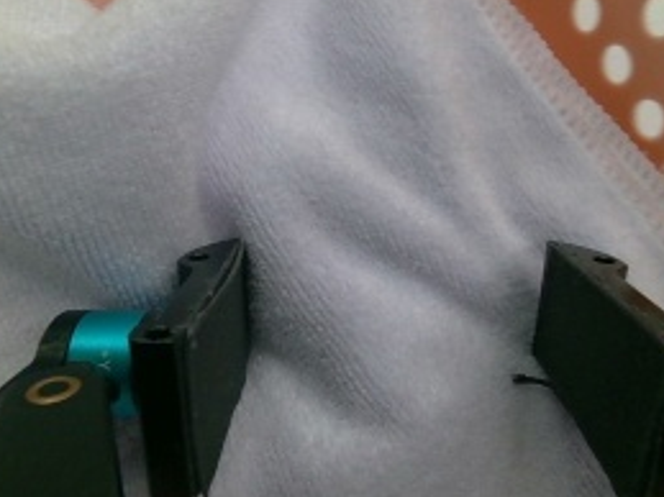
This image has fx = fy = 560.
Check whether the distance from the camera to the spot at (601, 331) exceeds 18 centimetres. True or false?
False.
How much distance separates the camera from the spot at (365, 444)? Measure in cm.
9.9 centimetres.
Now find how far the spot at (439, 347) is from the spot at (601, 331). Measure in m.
0.036 metres.
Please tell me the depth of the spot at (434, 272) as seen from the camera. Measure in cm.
11.8 centimetres.
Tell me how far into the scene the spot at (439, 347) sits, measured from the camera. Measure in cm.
11.3 centimetres.
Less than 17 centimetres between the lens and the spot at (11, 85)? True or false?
True.
